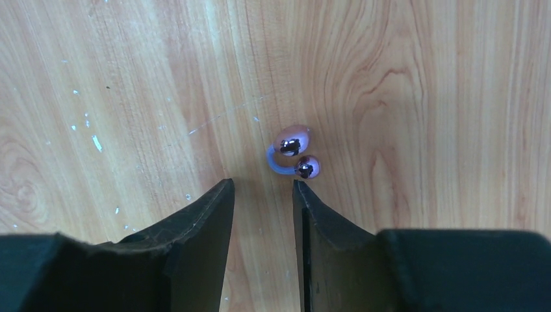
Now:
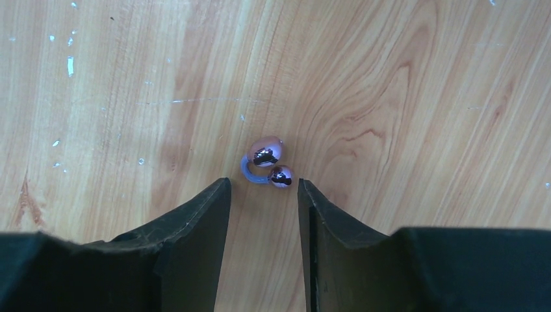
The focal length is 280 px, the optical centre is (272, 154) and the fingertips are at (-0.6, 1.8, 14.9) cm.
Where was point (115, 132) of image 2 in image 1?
[156, 181]
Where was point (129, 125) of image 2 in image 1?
[164, 170]
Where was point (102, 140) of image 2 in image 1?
[149, 192]
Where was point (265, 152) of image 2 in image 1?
[289, 142]
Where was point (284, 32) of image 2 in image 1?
[258, 19]
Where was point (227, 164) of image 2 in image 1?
[262, 169]
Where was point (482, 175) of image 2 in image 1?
[548, 59]
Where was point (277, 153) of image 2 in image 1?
[303, 138]
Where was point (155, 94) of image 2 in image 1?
[172, 134]
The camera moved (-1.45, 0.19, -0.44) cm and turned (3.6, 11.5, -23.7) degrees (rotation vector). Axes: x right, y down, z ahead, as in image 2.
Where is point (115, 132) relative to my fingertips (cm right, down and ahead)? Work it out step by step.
Match in image 1: (156, 181)
Lens distortion: small
Without the rotation = (156, 181) rotated by (-3.6, -11.5, 23.7) degrees = (79, 135)
Shift in x = 79 - 115 = -36 px
Pixels from centre = 79 - 272 = -193 px
Depth = (focal length · move right - pixels from centre · move ahead) / shift = (280 · (-1.45) - (-193) · (-0.44)) / (-36) = (-406 - 84.92) / (-36) = -490.92 / (-36) = 13.6 cm
Right of the camera = (x - centre x) · depth / focal length = (115 - 272) · 13.6 / 280 = -7.6 cm
Down from the camera = (y - centre y) · depth / focal length = (132 - 154) · 13.6 / 280 = -1.1 cm
Offset = (right, down, depth) - fingertips = (-7.6, -1.1, 13.6) - (-0.6, 1.8, 14.9) = (-7.0, -2.9, -1.3) cm
If I closed now, would that point be between the fingertips? no
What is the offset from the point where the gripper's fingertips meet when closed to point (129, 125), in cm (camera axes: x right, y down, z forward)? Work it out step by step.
Match in image 1: (164, 170)
Lens distortion: small
Without the rotation = (164, 170) rotated by (-3.6, -11.5, 23.7) degrees = (94, 128)
Shift in x = 94 - 129 = -35 px
Pixels from centre = 94 - 272 = -178 px
Depth = (focal length · move right - pixels from centre · move ahead) / shift = (280 · (-1.45) - (-178) · (-0.44)) / (-35) = (-406 - 78.32) / (-35) = -484.32 / (-35) = 13.8 cm
Right of the camera = (x - centre x) · depth / focal length = (129 - 272) · 13.8 / 280 = -7.0 cm
Down from the camera = (y - centre y) · depth / focal length = (125 - 154) · 13.8 / 280 = -1.4 cm
Offset = (right, down, depth) - fingertips = (-7.0, -1.4, 13.8) - (-0.6, 1.8, 14.9) = (-6.4, -3.2, -1.1) cm
If I closed now, would that point be between the fingertips? no
